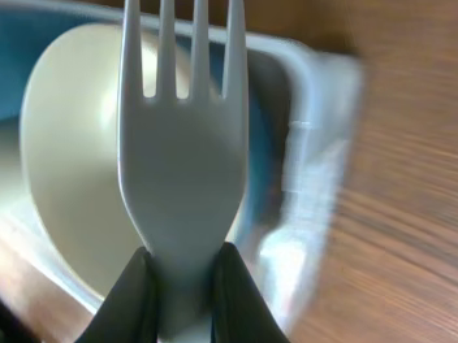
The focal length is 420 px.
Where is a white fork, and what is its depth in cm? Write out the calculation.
Location: (184, 140)
Opposite edges: (119, 155), (246, 155)
Size in pixels = 246 - 119 = 127 px
Physical size ≈ 2.7 cm
Depth = focal length * physical size / size in pixels = 420 * 2.7 / 127 = 8.9 cm
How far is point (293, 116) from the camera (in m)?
0.27
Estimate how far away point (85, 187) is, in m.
0.31
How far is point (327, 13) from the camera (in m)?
0.24
